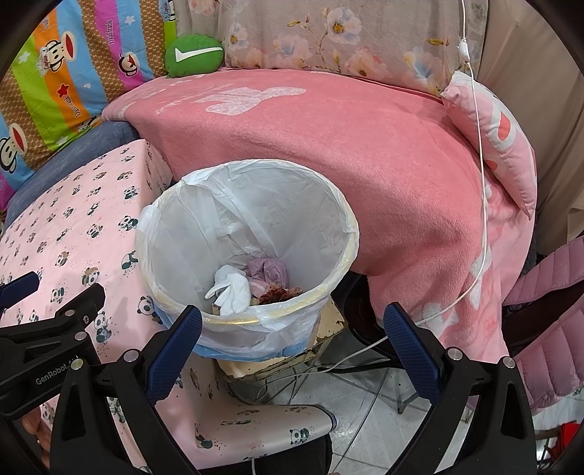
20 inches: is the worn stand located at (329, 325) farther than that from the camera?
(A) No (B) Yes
A
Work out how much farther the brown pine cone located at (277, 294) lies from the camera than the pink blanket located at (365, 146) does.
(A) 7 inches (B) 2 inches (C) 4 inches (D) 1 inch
B
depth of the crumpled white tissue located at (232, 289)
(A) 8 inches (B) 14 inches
B
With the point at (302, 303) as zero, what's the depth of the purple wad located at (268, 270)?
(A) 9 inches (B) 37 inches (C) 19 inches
A
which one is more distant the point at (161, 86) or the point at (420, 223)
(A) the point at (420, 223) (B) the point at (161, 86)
B
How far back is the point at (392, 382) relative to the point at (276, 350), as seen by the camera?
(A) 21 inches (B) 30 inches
A
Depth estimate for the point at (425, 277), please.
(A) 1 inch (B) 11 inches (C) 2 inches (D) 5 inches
B
